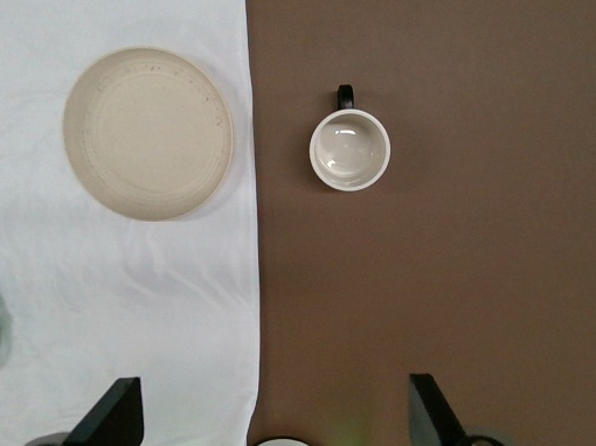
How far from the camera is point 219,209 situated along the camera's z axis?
63.5 cm

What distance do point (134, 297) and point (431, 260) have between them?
17.06 inches

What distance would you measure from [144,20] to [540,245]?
0.618 meters

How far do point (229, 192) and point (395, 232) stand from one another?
0.782ft

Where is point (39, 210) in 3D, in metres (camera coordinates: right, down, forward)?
(-0.369, -0.017, 0.646)

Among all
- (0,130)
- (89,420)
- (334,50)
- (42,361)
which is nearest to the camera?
(89,420)

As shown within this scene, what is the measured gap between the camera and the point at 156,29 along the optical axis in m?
0.588

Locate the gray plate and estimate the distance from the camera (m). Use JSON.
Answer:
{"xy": [150, 134], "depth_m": 0.614}

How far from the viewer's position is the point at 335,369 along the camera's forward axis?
0.681m

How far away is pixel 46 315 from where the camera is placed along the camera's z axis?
0.680m

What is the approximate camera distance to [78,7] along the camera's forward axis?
0.586 m

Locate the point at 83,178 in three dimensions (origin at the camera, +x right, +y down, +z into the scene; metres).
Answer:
(-0.291, -0.061, 0.615)

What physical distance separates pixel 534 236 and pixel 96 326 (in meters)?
0.649

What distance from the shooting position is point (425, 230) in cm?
63.0

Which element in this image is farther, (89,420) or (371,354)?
(371,354)

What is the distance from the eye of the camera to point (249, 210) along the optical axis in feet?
2.078

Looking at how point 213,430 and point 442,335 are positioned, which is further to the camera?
point 213,430

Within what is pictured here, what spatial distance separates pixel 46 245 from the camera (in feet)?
2.154

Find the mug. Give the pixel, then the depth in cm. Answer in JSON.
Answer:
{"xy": [348, 151], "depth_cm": 60.3}
